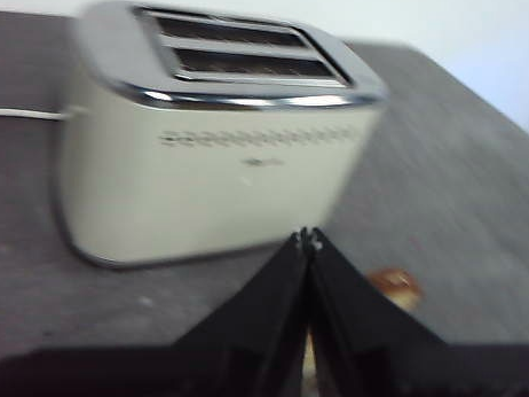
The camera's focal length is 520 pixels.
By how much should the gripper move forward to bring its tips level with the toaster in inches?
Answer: Around 9.1 inches
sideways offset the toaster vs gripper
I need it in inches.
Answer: 2.4 inches left
